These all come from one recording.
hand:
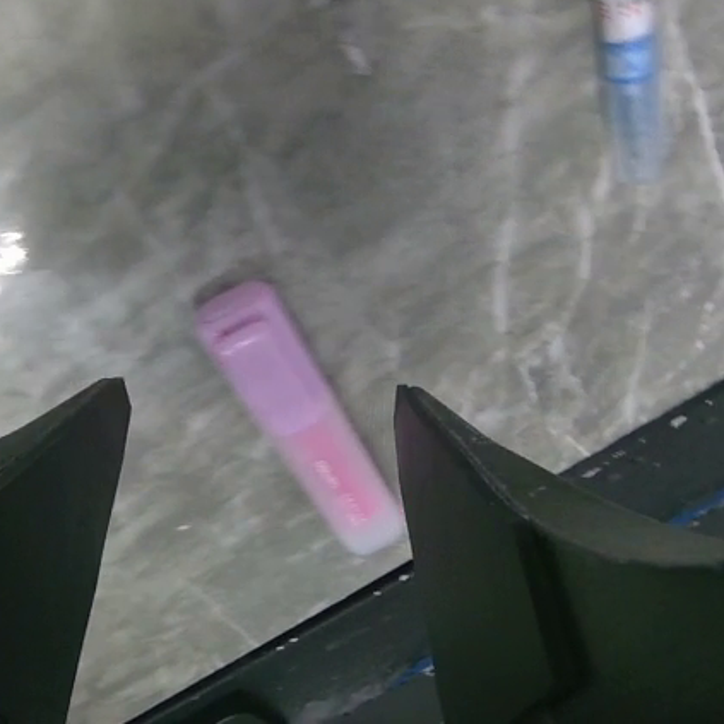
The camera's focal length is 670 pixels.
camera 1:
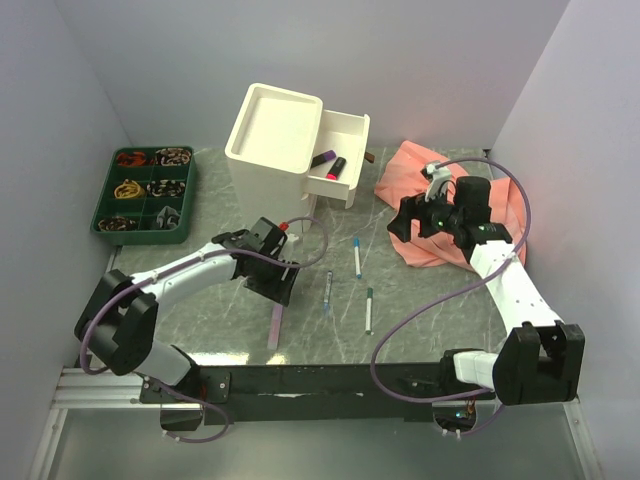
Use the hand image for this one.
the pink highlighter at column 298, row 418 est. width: 1 in
